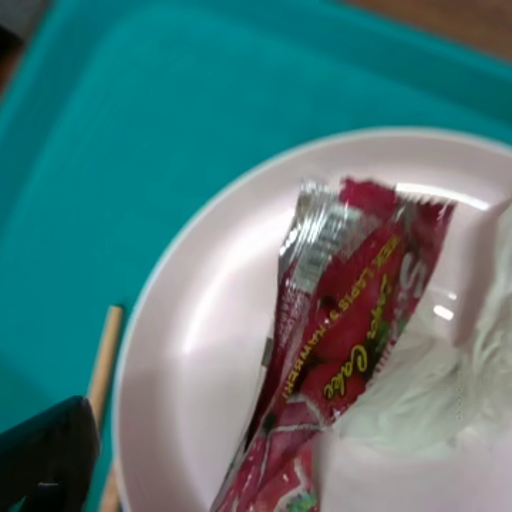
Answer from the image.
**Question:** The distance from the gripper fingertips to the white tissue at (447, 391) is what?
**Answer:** The gap is 81 millimeters.

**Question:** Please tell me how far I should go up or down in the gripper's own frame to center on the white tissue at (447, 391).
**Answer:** It's 39 millimeters down in the gripper's frame.

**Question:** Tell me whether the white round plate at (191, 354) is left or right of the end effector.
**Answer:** Looks like left.

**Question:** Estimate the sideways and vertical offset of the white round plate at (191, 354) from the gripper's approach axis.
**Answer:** Go 46 millimeters left and 34 millimeters down.

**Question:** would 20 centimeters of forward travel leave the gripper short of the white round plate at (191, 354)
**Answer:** nope

